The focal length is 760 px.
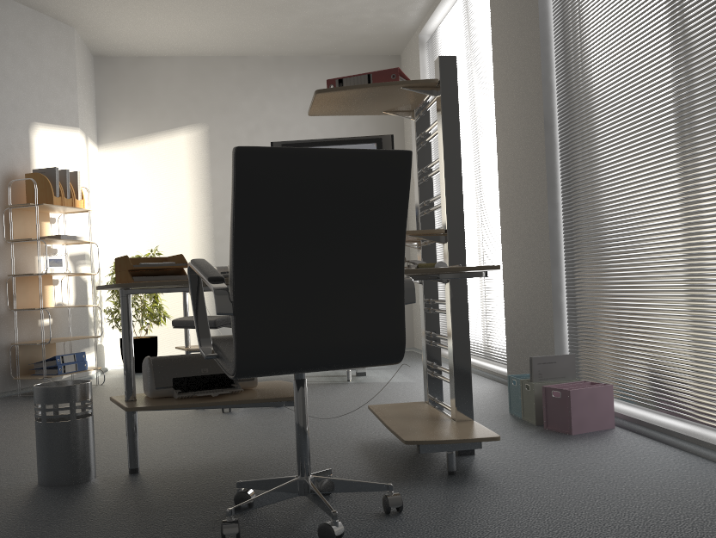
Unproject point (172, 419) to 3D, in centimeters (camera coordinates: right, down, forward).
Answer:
(-102, 82, 415)

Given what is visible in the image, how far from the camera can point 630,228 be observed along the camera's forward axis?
3421mm

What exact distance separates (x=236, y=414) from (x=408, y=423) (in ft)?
5.11

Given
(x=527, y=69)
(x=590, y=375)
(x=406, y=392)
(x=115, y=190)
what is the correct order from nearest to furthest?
1. (x=590, y=375)
2. (x=527, y=69)
3. (x=406, y=392)
4. (x=115, y=190)

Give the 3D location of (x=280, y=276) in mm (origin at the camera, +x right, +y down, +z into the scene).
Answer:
(-203, 20, 2004)

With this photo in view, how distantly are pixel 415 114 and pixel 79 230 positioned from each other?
13.1ft

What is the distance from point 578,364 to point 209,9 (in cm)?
420

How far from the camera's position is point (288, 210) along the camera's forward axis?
1974mm

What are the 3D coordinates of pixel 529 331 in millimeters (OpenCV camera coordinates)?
(1016, 373, 4520)

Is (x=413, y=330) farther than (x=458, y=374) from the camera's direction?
Yes

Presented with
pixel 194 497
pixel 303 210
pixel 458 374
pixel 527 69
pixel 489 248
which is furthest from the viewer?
pixel 489 248

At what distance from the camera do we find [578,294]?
398 cm

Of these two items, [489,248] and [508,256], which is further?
[489,248]

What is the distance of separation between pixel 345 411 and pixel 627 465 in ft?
5.88

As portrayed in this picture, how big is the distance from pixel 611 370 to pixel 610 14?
166 cm

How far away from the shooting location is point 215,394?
290 cm

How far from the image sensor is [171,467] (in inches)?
118

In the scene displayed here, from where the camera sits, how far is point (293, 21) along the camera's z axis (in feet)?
21.8

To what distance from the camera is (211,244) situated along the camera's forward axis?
7445 millimetres

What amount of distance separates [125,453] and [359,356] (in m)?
1.69

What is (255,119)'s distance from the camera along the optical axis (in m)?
7.54

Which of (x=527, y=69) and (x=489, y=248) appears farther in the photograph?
(x=489, y=248)

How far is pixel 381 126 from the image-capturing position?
25.3 feet
